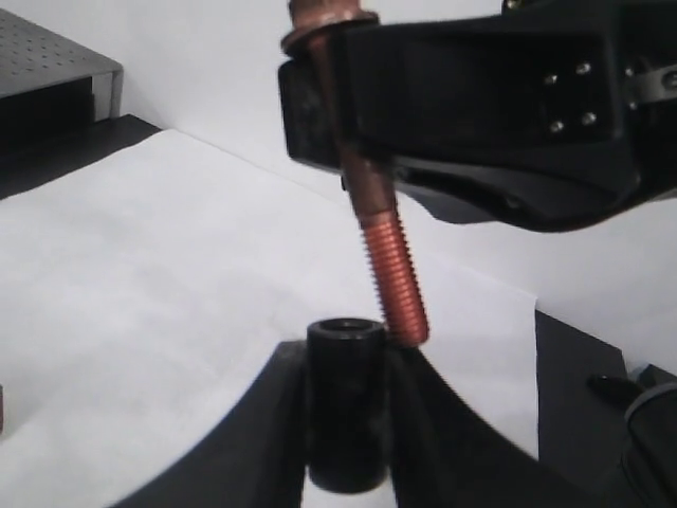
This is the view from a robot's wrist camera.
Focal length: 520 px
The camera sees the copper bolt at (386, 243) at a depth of 4.6 in.
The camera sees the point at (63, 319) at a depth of 17.5 in.
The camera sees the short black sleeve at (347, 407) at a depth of 4.1 in.
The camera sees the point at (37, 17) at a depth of 28.7 in.
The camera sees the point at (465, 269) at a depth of 26.6 in.
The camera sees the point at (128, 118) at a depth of 29.6 in.
